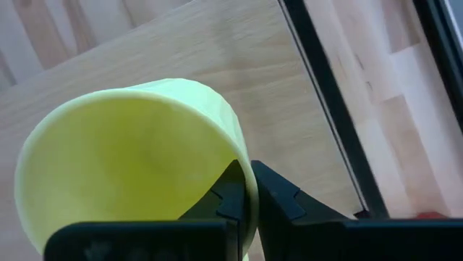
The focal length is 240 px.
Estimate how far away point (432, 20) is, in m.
0.297
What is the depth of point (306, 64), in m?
0.161
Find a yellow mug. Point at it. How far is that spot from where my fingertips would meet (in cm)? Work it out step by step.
Where the fingertips would meet: pixel (254, 171), depth ≈ 10.9 cm
Yellow mug: pixel (98, 146), depth ≈ 11.2 cm
Ahead = object depth − fingertip depth = 11.2 − 10.9 = 0.3 cm
Right of the fingertips ≈ -7.4 cm
Down from the fingertips ≈ -1.1 cm
Total distance = √(ahead² + right² + down²) = √(0.3² + (-7.4)² + (-1.1)²) = 7.5 cm
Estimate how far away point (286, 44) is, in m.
0.159
